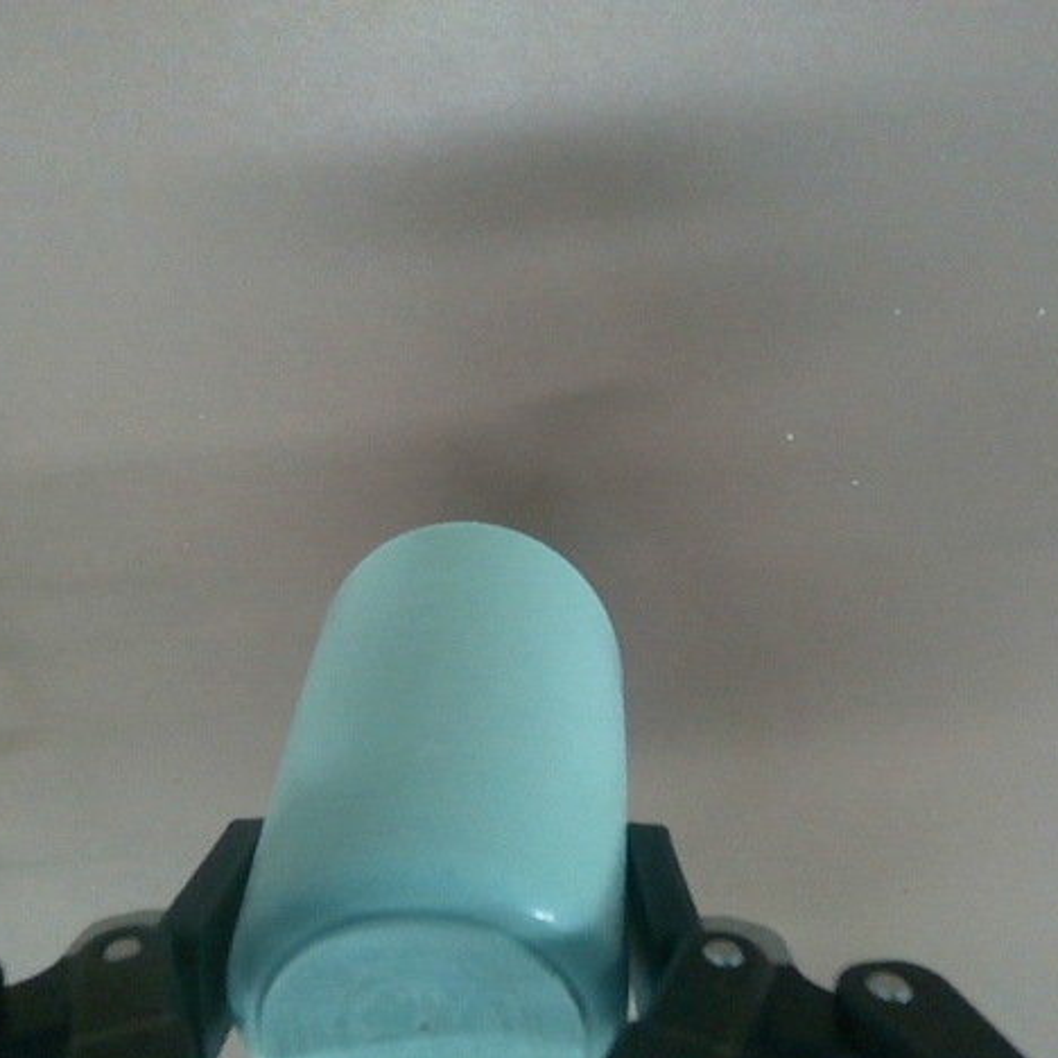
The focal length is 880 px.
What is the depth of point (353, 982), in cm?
12.4
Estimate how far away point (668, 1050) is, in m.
0.089
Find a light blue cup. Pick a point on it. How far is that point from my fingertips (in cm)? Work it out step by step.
Where the fingertips would meet: at (454, 864), depth ≈ 16.4 cm
Light blue cup: at (428, 937), depth ≈ 12.2 cm
Forward = object depth - fingertip depth = 12.2 - 16.4 = -4.2 cm
Right of the fingertips ≈ -0.1 cm
Down from the fingertips ≈ -0.5 cm
Straight-line distance = √(forward² + right² + down²) = √((-4.2)² + (-0.1)² + (-0.5)²) = 4.2 cm
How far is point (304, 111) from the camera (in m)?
0.273
